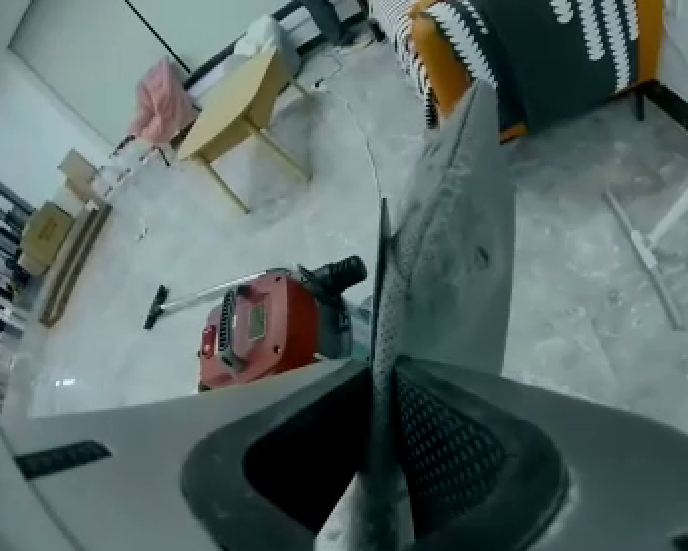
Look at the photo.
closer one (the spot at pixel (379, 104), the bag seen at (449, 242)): The bag seen at (449, 242)
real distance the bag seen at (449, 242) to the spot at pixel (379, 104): 1.55 metres
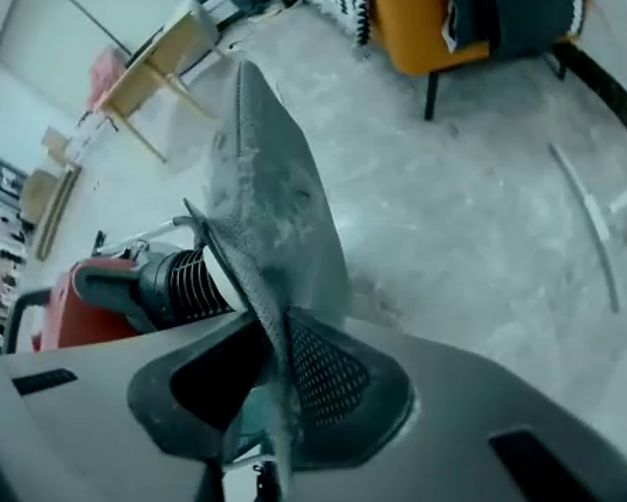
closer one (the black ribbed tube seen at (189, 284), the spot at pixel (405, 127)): The black ribbed tube seen at (189, 284)
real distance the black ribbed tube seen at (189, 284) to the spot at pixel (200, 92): 1.57 metres
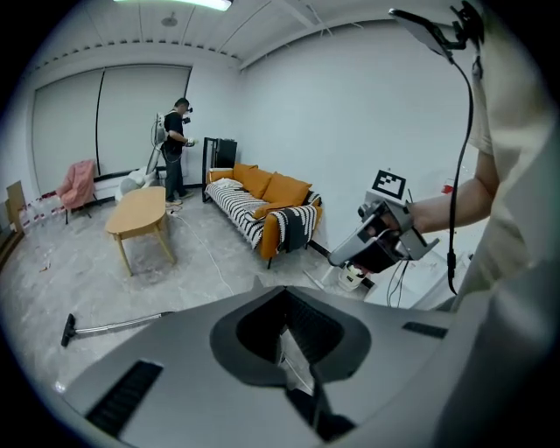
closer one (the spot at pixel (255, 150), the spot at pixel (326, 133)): The spot at pixel (326, 133)
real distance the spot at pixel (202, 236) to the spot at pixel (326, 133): 1.72 metres
